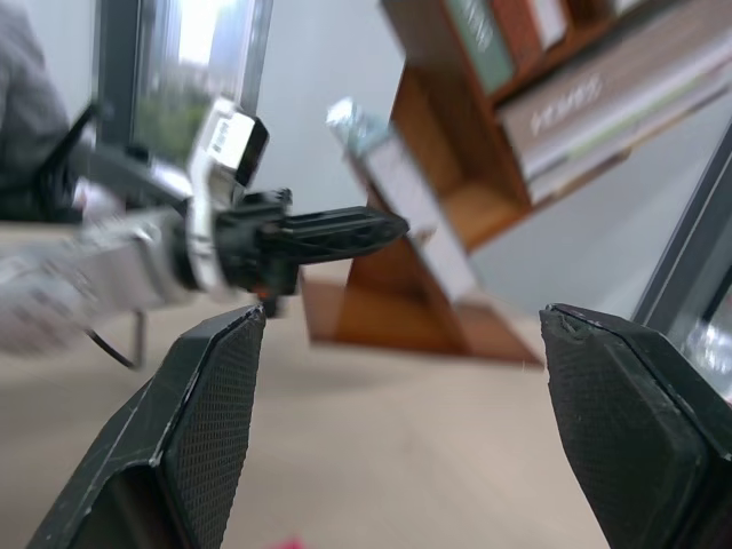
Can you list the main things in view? Robot arm, wooden shelf, books, table, window, gripper fingers
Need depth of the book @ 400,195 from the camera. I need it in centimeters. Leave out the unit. 38.1
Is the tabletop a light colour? Yes, it's pale beige.
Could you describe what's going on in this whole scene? A robot arm with a black gripper reaches in from the left toward a brown wooden shelf standing on a pale tabletop. The view is tilted and rather blurry, with two dark textured gripper fingers framing the bottom corners. A pale wall and a bright window are in the background.
